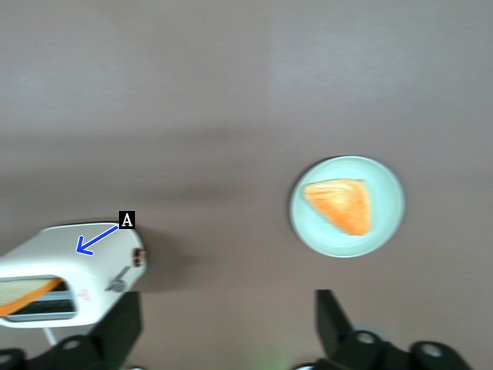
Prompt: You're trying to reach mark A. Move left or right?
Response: Left.

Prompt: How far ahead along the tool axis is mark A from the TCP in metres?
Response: About 0.334 meters.

